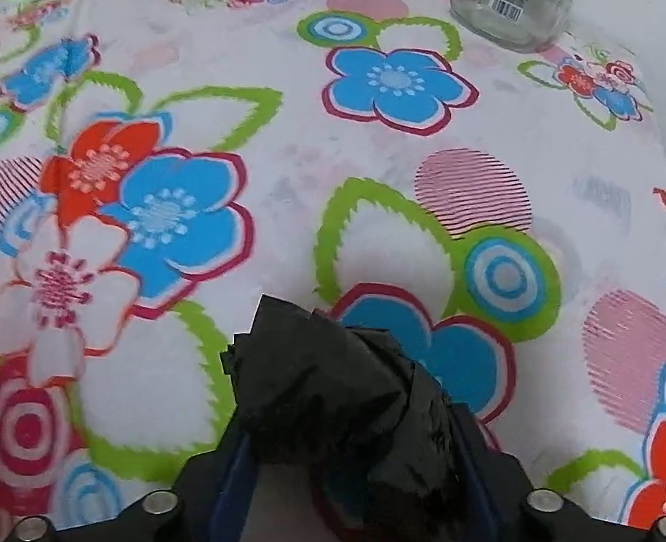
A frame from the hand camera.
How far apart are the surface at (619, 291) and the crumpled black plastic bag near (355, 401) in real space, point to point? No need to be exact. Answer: From the surface at (619, 291) to the crumpled black plastic bag near (355, 401) it is 14 centimeters.
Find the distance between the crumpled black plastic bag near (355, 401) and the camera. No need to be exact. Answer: The crumpled black plastic bag near (355, 401) has a depth from the camera of 10 centimeters.
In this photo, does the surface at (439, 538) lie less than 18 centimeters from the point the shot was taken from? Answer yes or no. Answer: yes
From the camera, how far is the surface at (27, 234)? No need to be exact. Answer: The range from the camera to the surface at (27, 234) is 16 centimeters.
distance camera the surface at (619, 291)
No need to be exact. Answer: From where the picture was taken, the surface at (619, 291) is about 17 centimeters away.
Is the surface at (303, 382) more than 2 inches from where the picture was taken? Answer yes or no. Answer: yes
